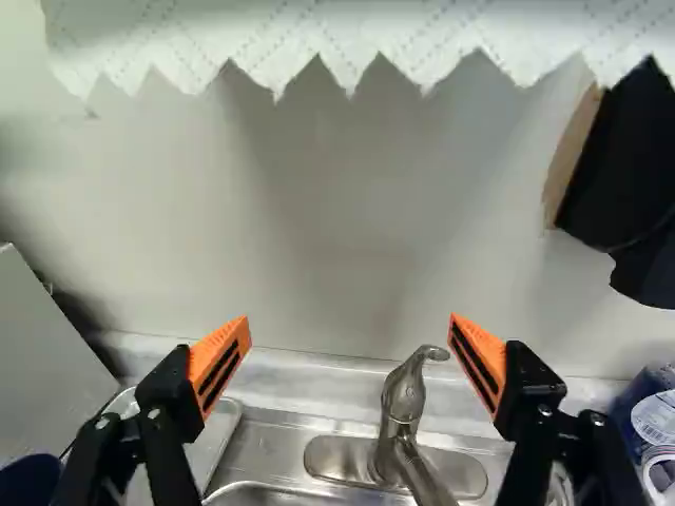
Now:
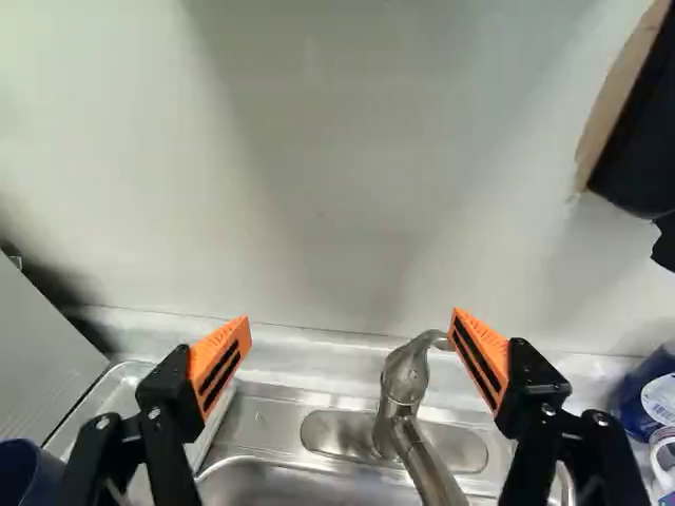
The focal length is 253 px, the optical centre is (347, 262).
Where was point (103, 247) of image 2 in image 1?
[128, 275]
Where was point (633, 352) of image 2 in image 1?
[620, 375]
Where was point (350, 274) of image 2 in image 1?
[353, 301]
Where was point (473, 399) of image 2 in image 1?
[471, 422]
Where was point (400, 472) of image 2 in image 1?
[402, 498]
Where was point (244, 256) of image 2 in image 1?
[256, 284]
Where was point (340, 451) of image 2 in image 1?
[343, 476]
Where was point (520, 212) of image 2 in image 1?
[500, 246]
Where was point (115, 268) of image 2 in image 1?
[135, 295]
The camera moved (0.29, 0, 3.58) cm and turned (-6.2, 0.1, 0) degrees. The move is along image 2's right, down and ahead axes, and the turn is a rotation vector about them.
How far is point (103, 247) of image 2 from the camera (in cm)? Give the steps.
Match in image 1: (128, 275)
Lens distortion: small
Without the rotation = (128, 275) rotated by (6.2, -0.1, 0) degrees = (127, 248)
Parallax in x = 127 − 103 = 24 px
Pixels from centre = 127 − 347 = -220 px
Depth = (focal length × move right − pixels from centre × move ahead) ÷ parallax = (253 × 0.29 − (-220) × 3.58) ÷ 24 = (73.37 − (-787.6)) ÷ 24 = 860.97 ÷ 24 = 35.9 cm
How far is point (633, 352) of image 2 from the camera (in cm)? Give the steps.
Match in image 1: (620, 375)
Lens distortion: too large to triangulate
Estimated depth ≈ 35.0 cm
